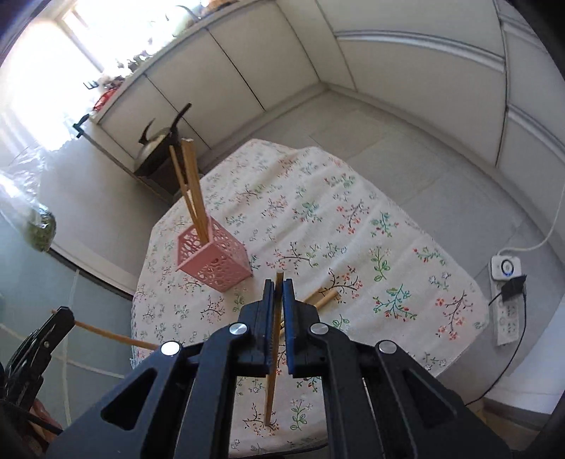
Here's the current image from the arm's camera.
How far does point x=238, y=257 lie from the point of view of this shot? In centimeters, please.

33.1 centimeters.

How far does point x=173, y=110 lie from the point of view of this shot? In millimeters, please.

964 millimeters.

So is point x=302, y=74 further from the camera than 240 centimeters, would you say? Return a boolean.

False

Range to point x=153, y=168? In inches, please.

34.8 inches.

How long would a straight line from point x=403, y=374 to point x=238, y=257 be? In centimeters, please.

29.8 centimeters.

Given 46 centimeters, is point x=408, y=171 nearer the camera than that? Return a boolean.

False

